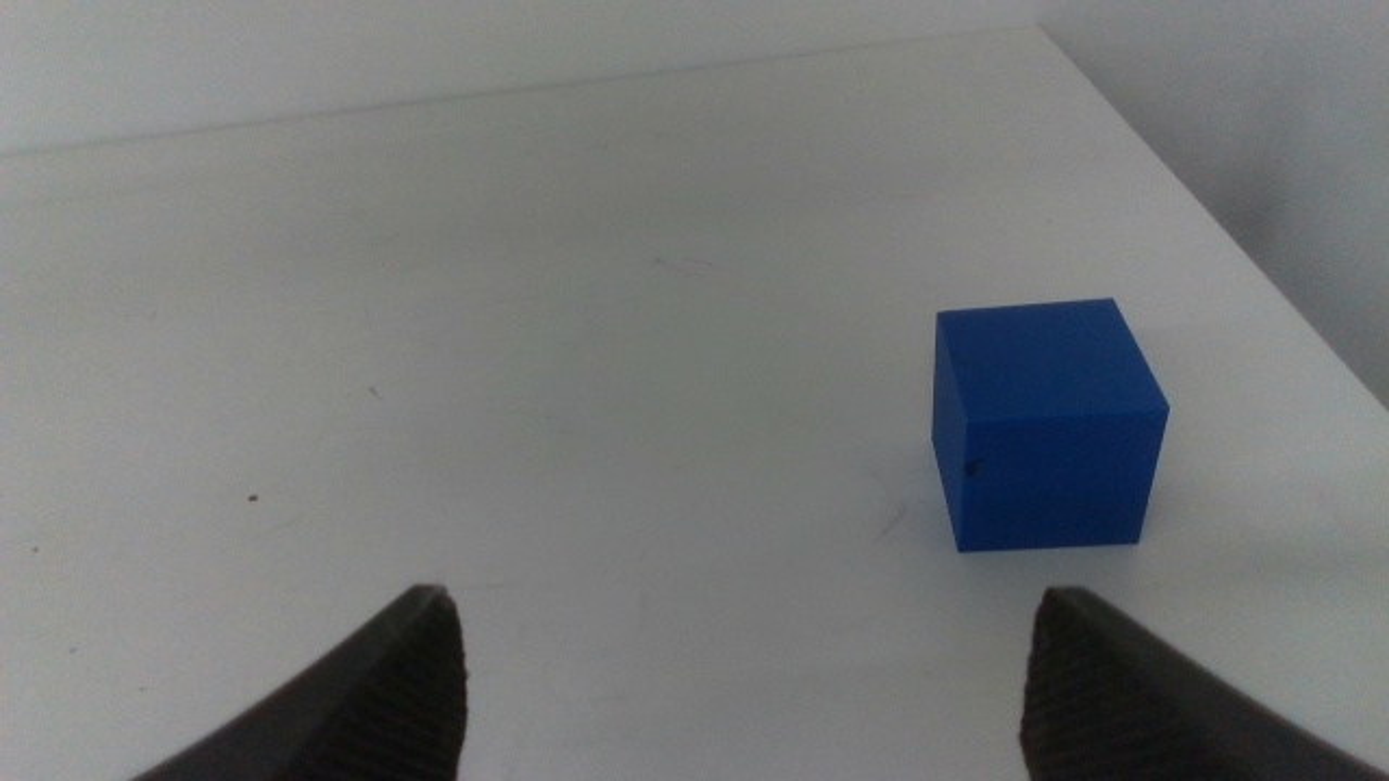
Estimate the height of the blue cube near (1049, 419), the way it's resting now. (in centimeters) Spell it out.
five centimetres

